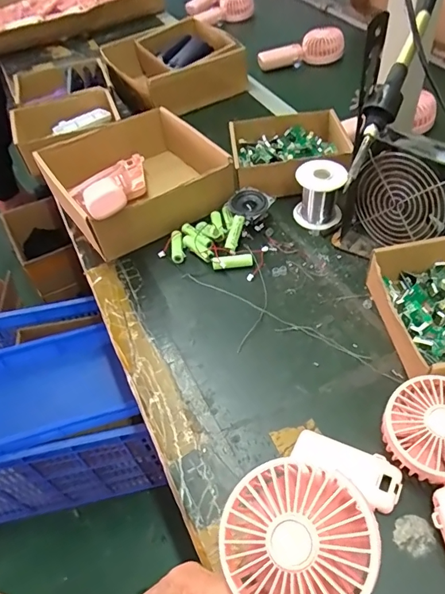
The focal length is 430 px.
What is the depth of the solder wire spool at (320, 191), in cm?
57.2
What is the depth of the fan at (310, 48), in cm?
92.2
